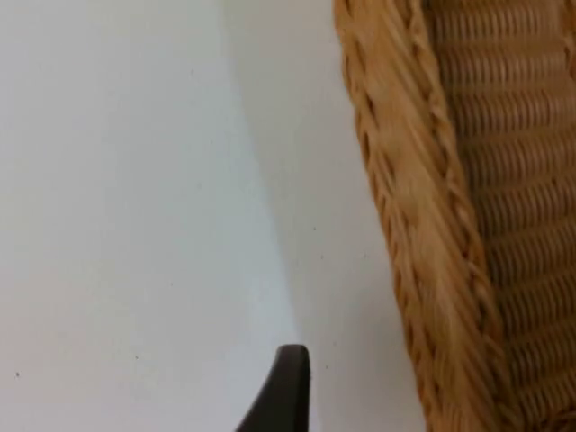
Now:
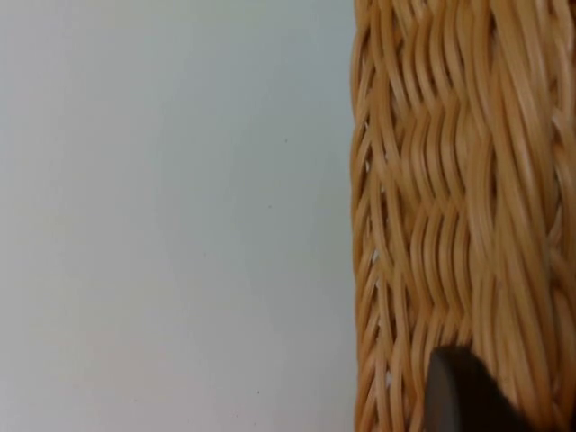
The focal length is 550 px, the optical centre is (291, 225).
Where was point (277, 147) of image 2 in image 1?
out of view
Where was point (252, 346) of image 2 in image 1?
[183, 28]
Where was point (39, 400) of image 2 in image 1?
out of view
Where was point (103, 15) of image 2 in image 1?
out of view
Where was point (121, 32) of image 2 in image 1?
out of view
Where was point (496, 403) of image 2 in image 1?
on the gripper
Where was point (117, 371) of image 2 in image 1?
[20, 42]
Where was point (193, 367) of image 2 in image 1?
[113, 45]
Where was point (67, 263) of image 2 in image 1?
out of view
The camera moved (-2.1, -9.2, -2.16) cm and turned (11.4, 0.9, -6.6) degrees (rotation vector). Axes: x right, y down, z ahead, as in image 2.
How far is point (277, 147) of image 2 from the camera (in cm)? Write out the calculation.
Match in image 1: out of view, so can't triangulate
Depth by eye: about 28.1 cm
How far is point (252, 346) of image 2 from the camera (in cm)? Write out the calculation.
Match in image 1: (183, 28)
Lens distortion: small
Without the rotation = (183, 28) rotated by (-11.4, -0.9, 6.6) degrees = (196, 133)
Shift in y = 133 - 346 = -213 px
Pixels from centre = 133 - 225 = -92 px
Depth = (focal length * move down - pixels from centre * move ahead) / shift = (550 * (-9.2) - (-92) * (-2.16)) / (-213) = (-5060 - 198.72) / (-213) = -5258.72 / (-213) = 24.7 cm
